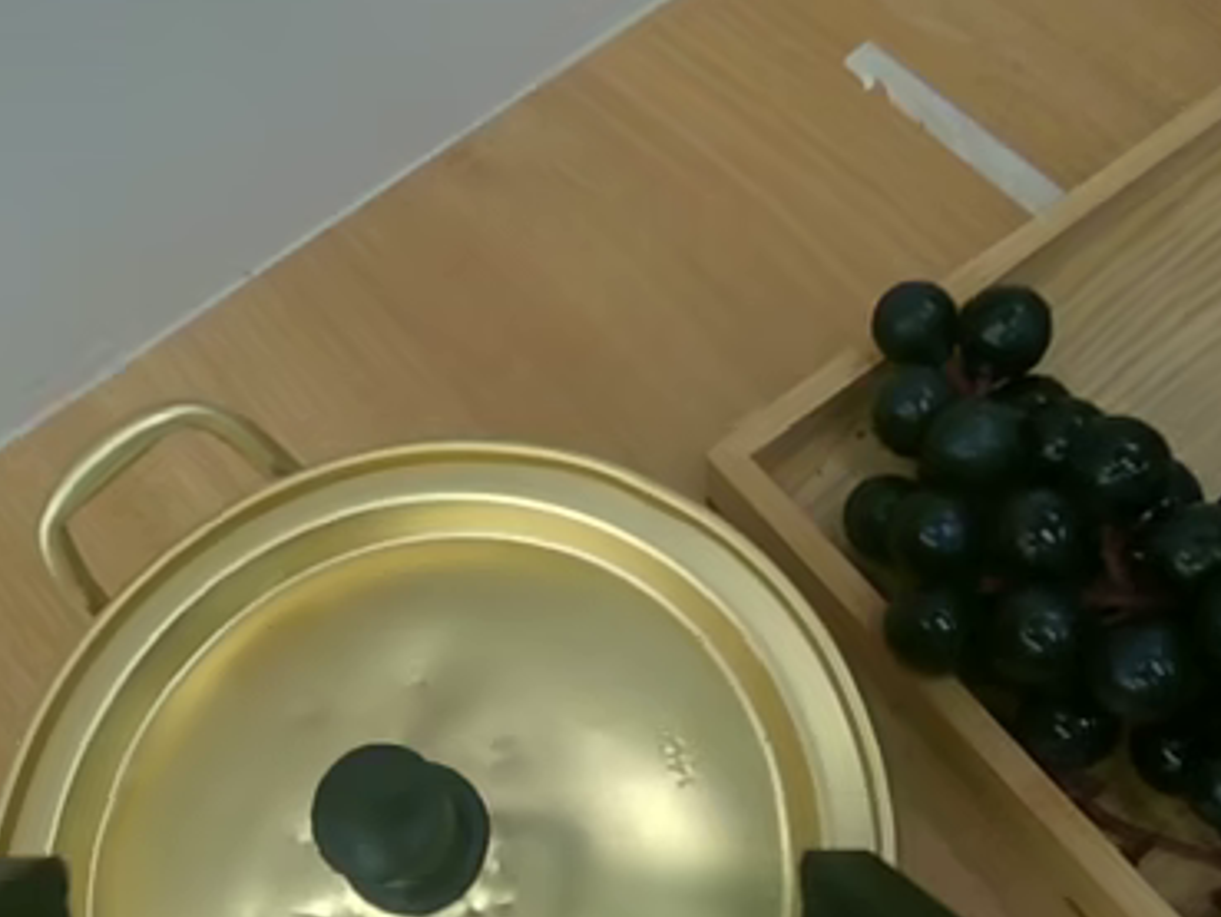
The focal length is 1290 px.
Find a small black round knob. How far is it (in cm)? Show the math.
Pixel: (398, 819)
Edge pixels: (365, 896), (431, 763)
Size in pixels = √((431 − 365)² + (896 − 763)²) = 148 px
Real size ≈ 2.5 cm
Distance from the camera = focal length × real size / size in pixels = 1290 × 2.5 / 148 = 21.8 cm
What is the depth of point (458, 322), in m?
0.372
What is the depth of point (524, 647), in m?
0.251
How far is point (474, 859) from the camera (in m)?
0.228
